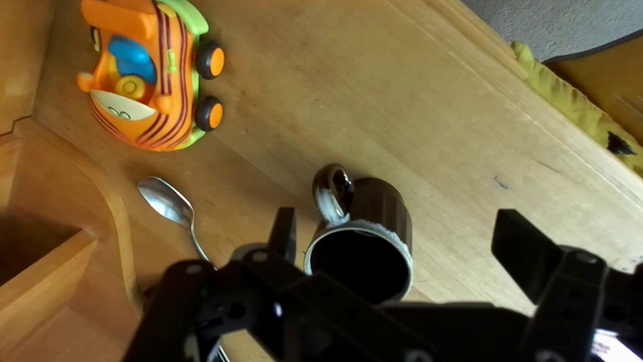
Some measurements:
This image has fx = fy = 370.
What depth does the camera see point column 533, row 337 at?
Answer: roughly 0.074 m
What depth does the camera see the spoon at pixel column 168, row 201 at?
Answer: roughly 0.356 m
What depth does the camera see the orange toy car at pixel column 145, row 75 at?
Answer: roughly 0.267 m
What depth does the camera see point column 484, row 238 at?
Answer: roughly 0.315 m
